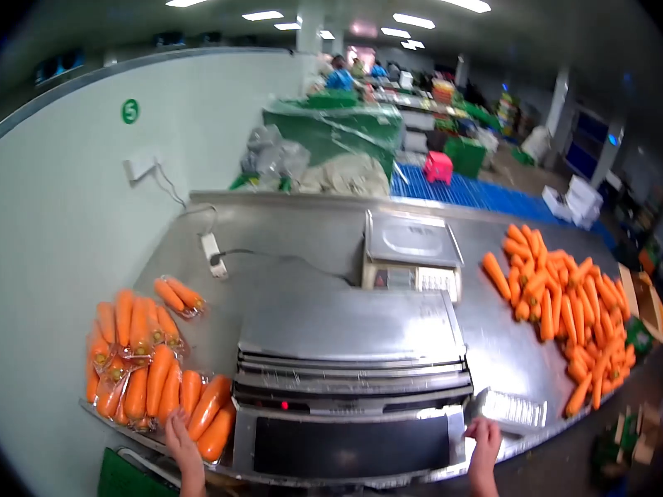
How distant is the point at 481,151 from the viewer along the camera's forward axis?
119.08 inches

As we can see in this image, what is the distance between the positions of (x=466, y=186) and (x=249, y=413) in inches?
125.76

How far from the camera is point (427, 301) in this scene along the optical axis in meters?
0.58

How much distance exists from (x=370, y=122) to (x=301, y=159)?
652mm

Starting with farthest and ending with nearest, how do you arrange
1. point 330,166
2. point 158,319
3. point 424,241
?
point 330,166 → point 424,241 → point 158,319

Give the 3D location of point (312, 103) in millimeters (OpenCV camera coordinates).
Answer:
(-171, -1276, 1983)

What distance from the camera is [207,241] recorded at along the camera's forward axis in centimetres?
89.1

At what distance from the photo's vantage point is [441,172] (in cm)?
262.7

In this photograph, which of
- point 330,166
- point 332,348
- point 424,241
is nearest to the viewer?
point 332,348

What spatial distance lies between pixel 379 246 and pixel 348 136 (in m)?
1.61

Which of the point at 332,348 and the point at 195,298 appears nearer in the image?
the point at 332,348

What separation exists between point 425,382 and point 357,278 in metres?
0.42

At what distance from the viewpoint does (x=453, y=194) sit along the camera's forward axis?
2.62 m

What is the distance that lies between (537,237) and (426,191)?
1620mm

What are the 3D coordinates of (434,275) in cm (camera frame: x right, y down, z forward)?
(32.9, 8.7, 77.2)

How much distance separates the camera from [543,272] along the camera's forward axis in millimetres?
783

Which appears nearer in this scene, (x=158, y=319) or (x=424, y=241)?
(x=158, y=319)

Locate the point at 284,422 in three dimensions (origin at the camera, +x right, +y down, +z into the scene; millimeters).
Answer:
(-94, 342, 411)

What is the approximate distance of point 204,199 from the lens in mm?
1097

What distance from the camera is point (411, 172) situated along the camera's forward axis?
8.627 ft

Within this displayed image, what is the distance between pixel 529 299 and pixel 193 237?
1306 mm

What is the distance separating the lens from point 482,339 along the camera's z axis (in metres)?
0.66

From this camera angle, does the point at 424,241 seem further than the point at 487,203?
No
